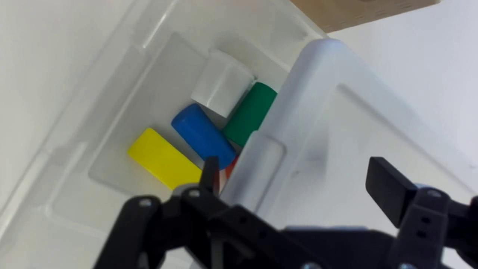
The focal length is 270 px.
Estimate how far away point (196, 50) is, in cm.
25.2
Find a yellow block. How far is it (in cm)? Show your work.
Position in the image: (151, 150)
Opposite edges: (154, 176), (176, 149)
Size in the image = sqrt((176 - 154)**2 + (176 - 149)**2) = 35 px
Actual size ~ 3.0 cm
Depth = focal length * actual size / size in the image = 270 * 3.0 / 35 = 23.1 cm
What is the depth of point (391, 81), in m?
0.358
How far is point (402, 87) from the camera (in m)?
0.368
